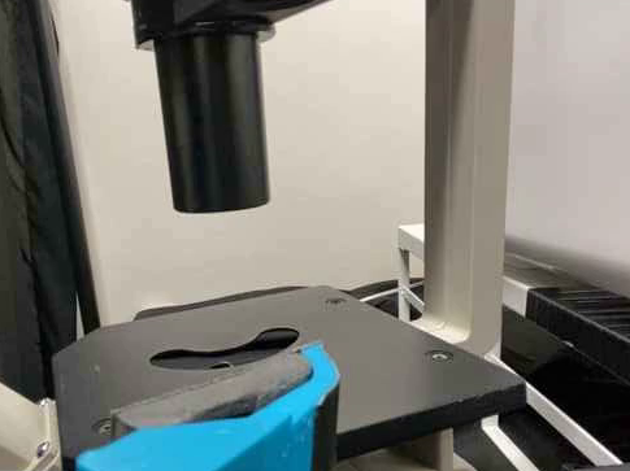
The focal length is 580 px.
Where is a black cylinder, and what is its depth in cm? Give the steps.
Pixel: (209, 70)
Opposite edges: (205, 34), (222, 211)
Apparent span = sqrt((222 - 205)^2 + (211 - 34)^2) = 178 px
True span: about 6.9 cm
Distance = focal length * true span / apparent span = 580 * 6.9 / 178 = 22.5 cm
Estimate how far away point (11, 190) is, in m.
0.917
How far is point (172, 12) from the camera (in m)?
0.220
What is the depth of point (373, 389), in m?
0.247
